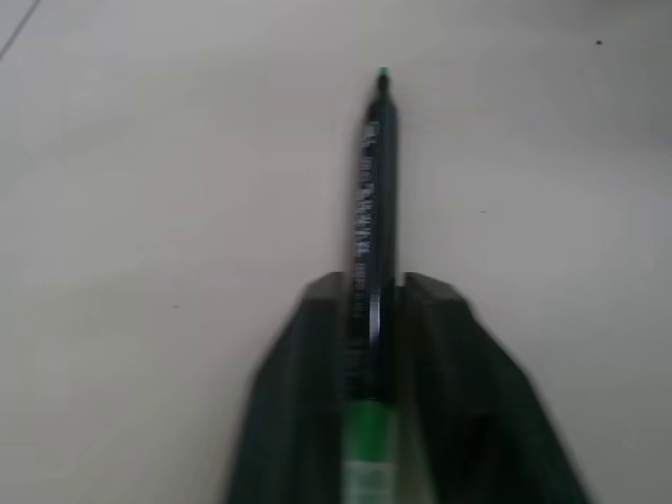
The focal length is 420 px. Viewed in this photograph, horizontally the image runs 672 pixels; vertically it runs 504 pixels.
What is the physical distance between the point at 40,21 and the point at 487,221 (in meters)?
0.199

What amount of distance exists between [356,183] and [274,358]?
58mm

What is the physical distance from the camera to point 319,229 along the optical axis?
110 millimetres

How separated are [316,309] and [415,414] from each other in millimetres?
29

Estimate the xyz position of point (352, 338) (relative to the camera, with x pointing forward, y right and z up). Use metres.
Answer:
(0.091, 0.003, -0.018)

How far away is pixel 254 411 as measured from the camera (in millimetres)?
63

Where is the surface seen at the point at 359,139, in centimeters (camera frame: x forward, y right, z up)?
(12.2, 0.6, 3.4)

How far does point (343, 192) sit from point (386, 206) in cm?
1.6

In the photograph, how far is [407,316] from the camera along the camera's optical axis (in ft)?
0.281

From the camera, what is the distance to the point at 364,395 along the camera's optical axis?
0.085 meters

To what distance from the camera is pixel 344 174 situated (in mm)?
117

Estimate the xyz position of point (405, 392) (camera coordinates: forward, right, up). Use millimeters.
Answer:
(87, 14, -29)

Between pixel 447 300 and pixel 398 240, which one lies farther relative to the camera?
pixel 398 240

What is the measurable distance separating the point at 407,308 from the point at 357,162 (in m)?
0.050

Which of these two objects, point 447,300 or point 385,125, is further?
point 385,125

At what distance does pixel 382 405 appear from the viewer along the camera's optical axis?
0.273 ft

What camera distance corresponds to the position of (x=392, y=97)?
12.9 cm

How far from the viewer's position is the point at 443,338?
7.0cm

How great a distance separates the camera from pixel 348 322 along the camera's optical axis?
0.304 feet

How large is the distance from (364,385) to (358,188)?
0.051m
